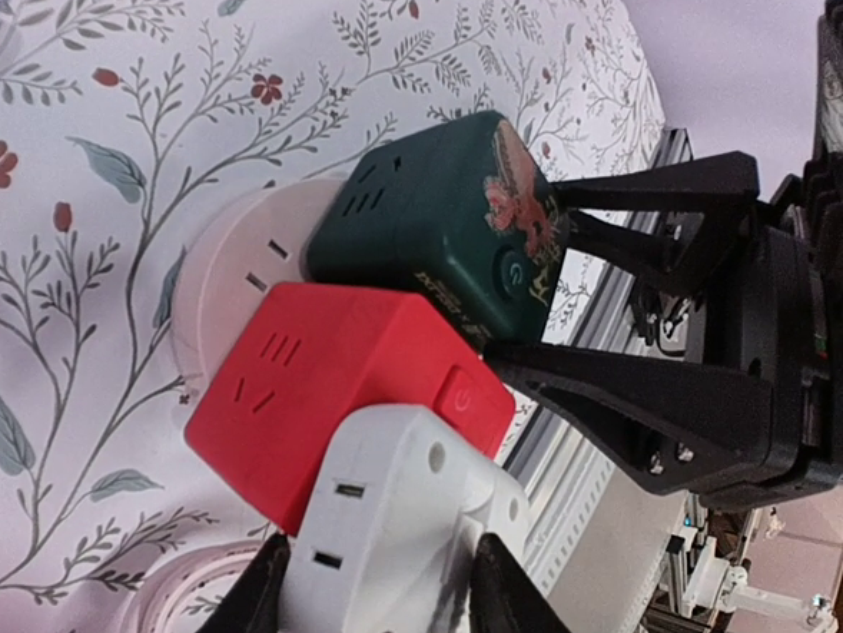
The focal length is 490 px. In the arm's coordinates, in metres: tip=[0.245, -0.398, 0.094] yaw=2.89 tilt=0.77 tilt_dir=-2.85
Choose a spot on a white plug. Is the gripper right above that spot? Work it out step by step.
White plug: at (385, 543)
Spot straight below the gripper: (381, 559)
Error right in the picture ≈ -0.012 m
Error up in the picture ≈ 0.015 m
Picture right, in the arm's axes = (cos(yaw), sin(yaw)) = (cos(2.89), sin(2.89)) = (-0.969, 0.249)
Picture up, in the arm's axes = (-sin(yaw), cos(yaw)) = (-0.249, -0.969)
Move = error right * picture right + error up * picture up = -0.012 * (-0.969, 0.249) + 0.015 * (-0.249, -0.969) = (0.008, -0.018) m
Goal = tip + move = (0.245, -0.398) + (0.008, -0.018) = (0.253, -0.416) m
Distance to move = sqrt(0.008^2 + (-0.018)^2) = 0.01970 m
Lined up (within 0.02 m)? 0.01970 < 0.02, so yes
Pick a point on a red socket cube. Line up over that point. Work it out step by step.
Red socket cube: at (342, 393)
Spot straight below the gripper: (381, 559)
Error right in the picture ≈ -0.002 m
Error up in the picture ≈ 0.035 m
Picture right, in the arm's axes = (cos(yaw), sin(yaw)) = (cos(2.89), sin(2.89)) = (-0.969, 0.249)
Picture up, in the arm's axes = (-sin(yaw), cos(yaw)) = (-0.249, -0.969)
Move = error right * picture right + error up * picture up = -0.002 * (-0.969, 0.249) + 0.035 * (-0.249, -0.969) = (-0.007, -0.034) m
Goal = tip + move = (0.245, -0.398) + (-0.007, -0.034) = (0.238, -0.432) m
Distance to move = sqrt((-0.007)^2 + (-0.034)^2) = 0.035 m
Lined up to begin with (within 0.02 m)? 0.035 >= 0.02, so no
